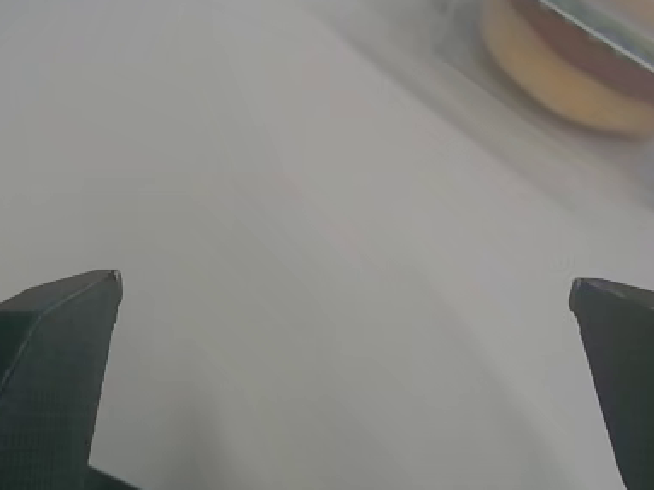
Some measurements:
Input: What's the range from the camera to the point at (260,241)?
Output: Roughly 209 millimeters
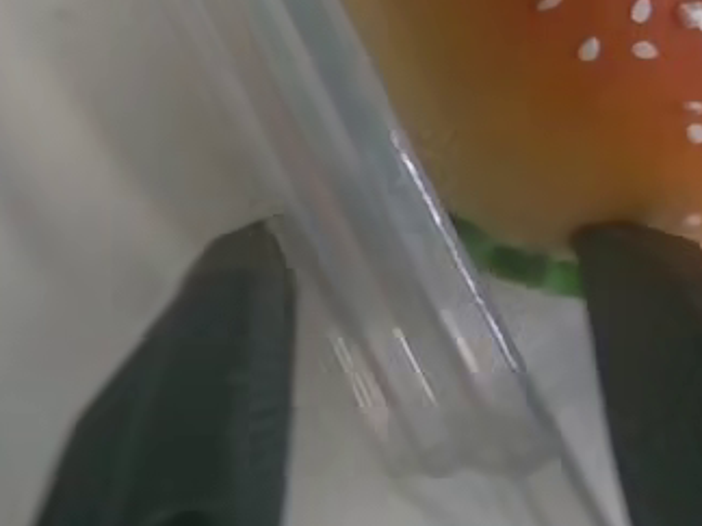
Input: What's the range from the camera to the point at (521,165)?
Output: Roughly 92 millimeters
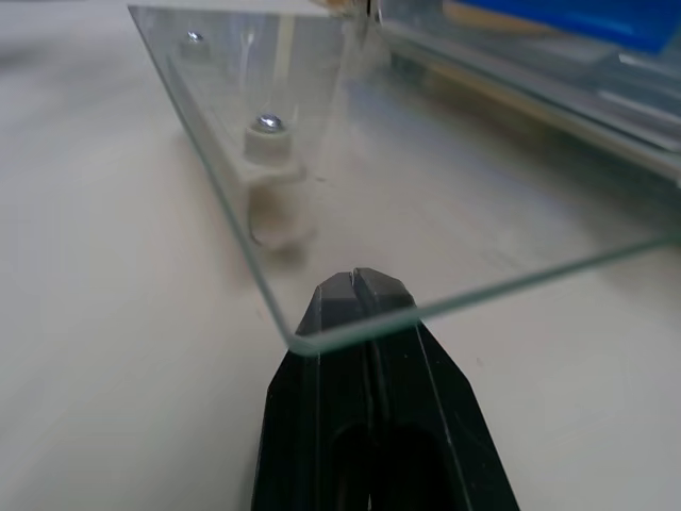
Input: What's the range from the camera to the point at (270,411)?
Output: Roughly 61 millimeters
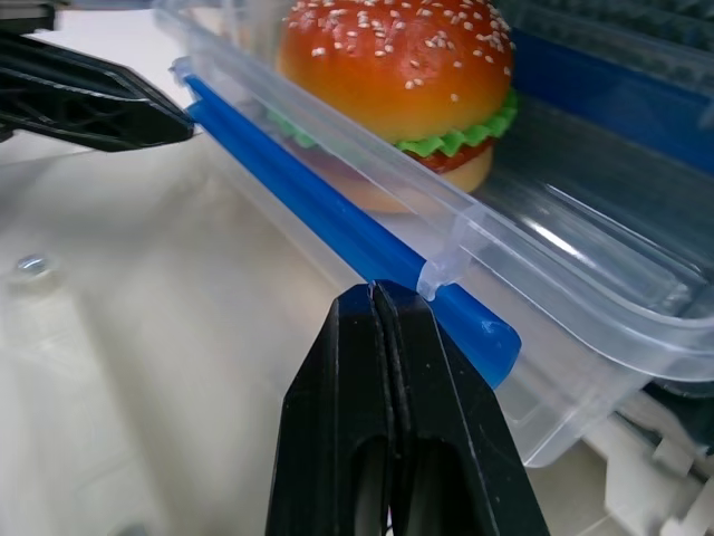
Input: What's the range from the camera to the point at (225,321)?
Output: Roughly 191 millimeters
